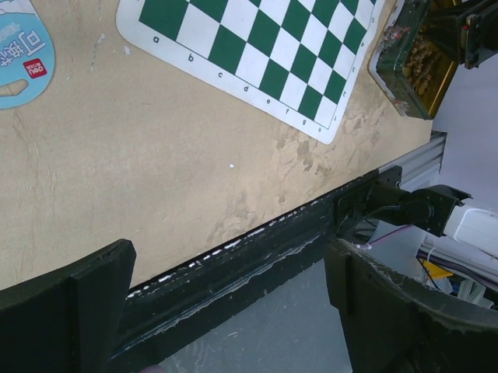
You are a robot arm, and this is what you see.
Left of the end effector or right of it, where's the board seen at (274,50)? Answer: Right
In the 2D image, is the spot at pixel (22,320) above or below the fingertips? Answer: Below
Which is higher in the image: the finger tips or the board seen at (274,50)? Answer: The board seen at (274,50)
